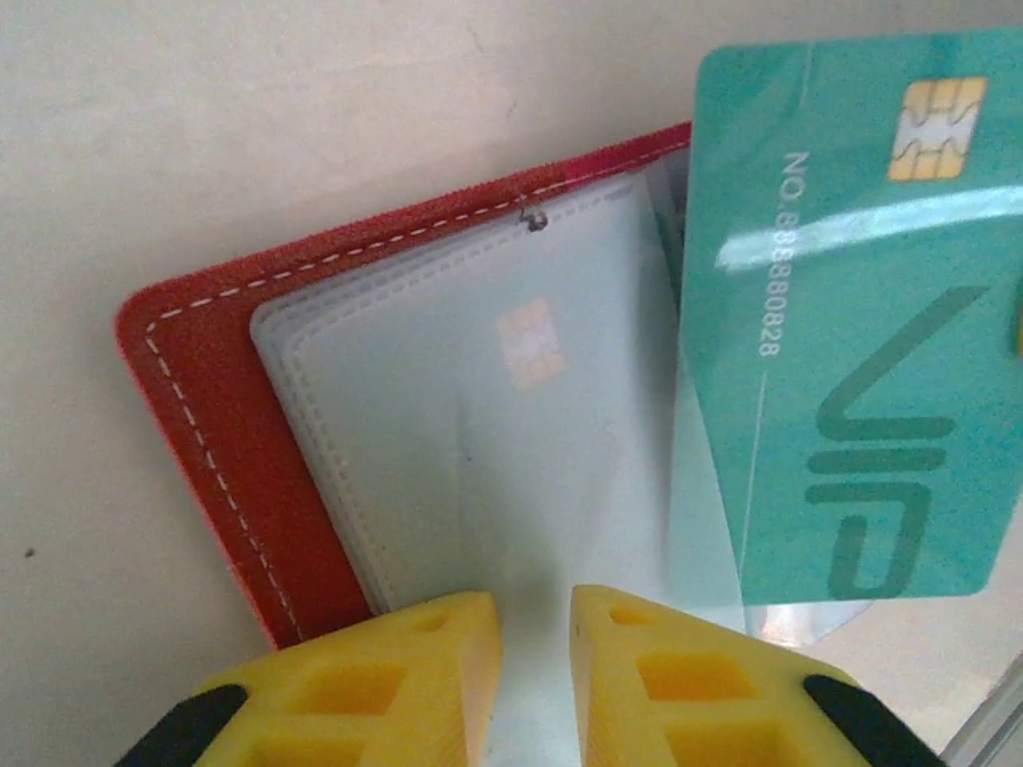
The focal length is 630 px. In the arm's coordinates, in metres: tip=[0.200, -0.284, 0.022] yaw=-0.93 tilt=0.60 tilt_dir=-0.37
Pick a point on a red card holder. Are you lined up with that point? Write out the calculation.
Red card holder: pixel (183, 328)
Where the gripper would land, going straight down: (520, 614)
Offset right in the picture ≈ -0.041 m
Offset up in the picture ≈ 0.044 m
Picture right, in the arm's axes = (cos(yaw), sin(yaw)) = (cos(-0.93), sin(-0.93)) = (0.598, -0.802)
Picture up, in the arm's axes = (-sin(yaw), cos(yaw)) = (0.802, 0.598)
Move = offset right × picture right + offset up × picture up = -0.041 × (0.598, -0.802) + 0.044 × (0.802, 0.598) = (0.011, 0.059) m
Target = tip + move = (0.200, -0.284) + (0.011, 0.059) = (0.211, -0.225) m
Length of the move = √(0.011² + 0.059²) = 0.060 m
Lined up (within 0.02 m)? 0.060 ≥ 0.02, so no
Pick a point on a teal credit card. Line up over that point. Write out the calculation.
Teal credit card: pixel (854, 272)
Where the gripper would land, going straight down: (520, 614)
Offset right in the picture ≈ 0.035 m
Offset up in the picture ≈ 0.049 m
Picture right, in the arm's axes = (cos(yaw), sin(yaw)) = (cos(-0.93), sin(-0.93)) = (0.598, -0.802)
Picture up, in the arm's axes = (-sin(yaw), cos(yaw)) = (0.802, 0.598)
Move = offset right × picture right + offset up × picture up = 0.035 × (0.598, -0.802) + 0.049 × (0.802, 0.598) = (0.060, 0.001) m
Target = tip + move = (0.200, -0.284) + (0.060, 0.001) = (0.260, -0.283) m
Length of the move = √(0.060² + 0.001²) = 0.060 m
Lined up already (within 0.02 m)? 0.060 ≥ 0.02, so no
